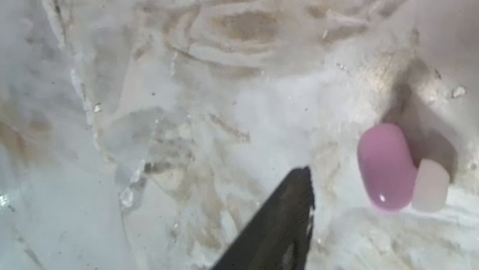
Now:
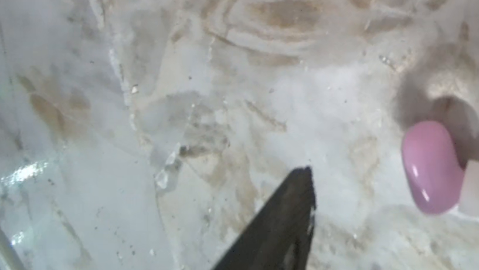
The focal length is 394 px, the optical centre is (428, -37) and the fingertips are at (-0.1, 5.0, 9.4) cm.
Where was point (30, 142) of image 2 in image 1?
out of view
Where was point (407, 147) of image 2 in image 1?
[365, 150]
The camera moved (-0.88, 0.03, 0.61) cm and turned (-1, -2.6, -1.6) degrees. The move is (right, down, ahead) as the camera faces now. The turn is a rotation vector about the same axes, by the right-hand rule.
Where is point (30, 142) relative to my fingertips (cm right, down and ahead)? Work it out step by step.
Same point in image 1: out of view, so can't triangulate
Depth ≈ 19.9 cm
Right of the camera ≈ -20.2 cm
Down from the camera ≈ 8.5 cm
Offset = (right, down, depth) - fingertips = (-20.2, 8.5, 19.9) - (-0.1, 5.0, 9.4) = (-20.1, 3.5, 10.5) cm
Is that point where the fingertips would close? no
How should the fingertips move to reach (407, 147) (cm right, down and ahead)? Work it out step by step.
Same point in image 1: (365, 150)
Lens distortion: small
With the camera's turn undone = (365, 150) rotated by (1, 2.6, 1.6) degrees = (379, 139)
Parallax in x = 379 - 407 = -28 px
Pixels from centre = 379 - 428 = -49 px
Depth = (focal length * move right - pixels from centre * move ahead) / parallax = (394 * (-0.88) - (-49) * 0.61) / (-28) = (-346.72 - (-29.89)) / (-28) = -316.83 / (-28) = 11.3 cm
Right of the camera ≈ -0.6 cm
Down from the camera ≈ 4.9 cm
Offset = (right, down, depth) - fingertips = (-0.6, 4.9, 11.3) - (-0.1, 5.0, 9.4) = (-0.5, -0.1, 1.9) cm
Is that point where the fingertips would close? no
